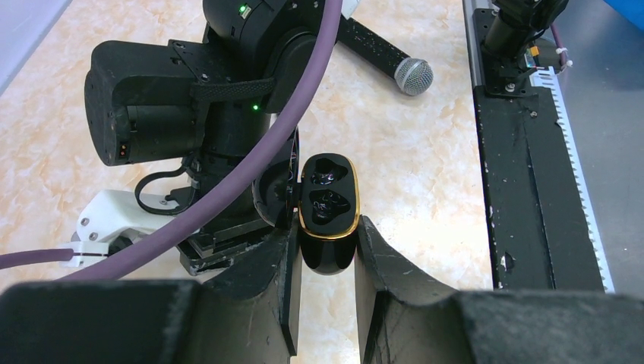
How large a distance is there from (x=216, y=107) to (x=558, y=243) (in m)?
0.41

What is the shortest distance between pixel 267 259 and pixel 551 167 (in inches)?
18.38

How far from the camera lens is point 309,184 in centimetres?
12.9

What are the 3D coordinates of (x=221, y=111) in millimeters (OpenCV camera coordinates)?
(-71, -48, 221)

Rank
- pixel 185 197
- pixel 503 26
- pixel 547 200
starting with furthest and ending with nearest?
1. pixel 503 26
2. pixel 547 200
3. pixel 185 197

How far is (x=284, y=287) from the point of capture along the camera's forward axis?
0.09 m

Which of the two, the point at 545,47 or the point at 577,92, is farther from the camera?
the point at 545,47

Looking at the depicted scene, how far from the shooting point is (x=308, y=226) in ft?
0.38

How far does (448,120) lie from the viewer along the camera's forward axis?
1.556 feet

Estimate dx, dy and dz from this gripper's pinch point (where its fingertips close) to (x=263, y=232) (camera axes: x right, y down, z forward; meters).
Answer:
(-0.057, 0.025, 0.142)

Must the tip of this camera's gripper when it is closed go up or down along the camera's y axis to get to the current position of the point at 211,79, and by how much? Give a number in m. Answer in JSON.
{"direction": "up", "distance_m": 0.081}

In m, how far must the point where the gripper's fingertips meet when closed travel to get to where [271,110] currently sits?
0.10

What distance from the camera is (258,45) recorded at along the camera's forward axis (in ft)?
0.62

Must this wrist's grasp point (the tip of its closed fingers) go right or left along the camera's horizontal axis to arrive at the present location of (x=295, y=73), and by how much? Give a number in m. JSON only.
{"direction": "left", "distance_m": 0.019}

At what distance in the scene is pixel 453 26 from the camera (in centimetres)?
56.7

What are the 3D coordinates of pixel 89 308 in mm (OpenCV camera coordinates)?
(-24, 13, 33)

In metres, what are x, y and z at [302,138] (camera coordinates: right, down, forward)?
(-0.034, -0.061, 0.457)

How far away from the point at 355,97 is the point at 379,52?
0.08 m

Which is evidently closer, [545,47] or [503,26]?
[503,26]

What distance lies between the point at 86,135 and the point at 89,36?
0.21 m

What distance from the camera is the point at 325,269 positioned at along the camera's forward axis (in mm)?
126

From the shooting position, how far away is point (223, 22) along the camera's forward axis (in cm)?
20.2

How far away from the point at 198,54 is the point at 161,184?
10.44 inches

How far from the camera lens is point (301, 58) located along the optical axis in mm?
196

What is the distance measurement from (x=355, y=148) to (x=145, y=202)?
0.895ft

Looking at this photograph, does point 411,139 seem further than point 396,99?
No

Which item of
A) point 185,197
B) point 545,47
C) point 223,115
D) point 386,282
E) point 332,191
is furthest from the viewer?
point 545,47
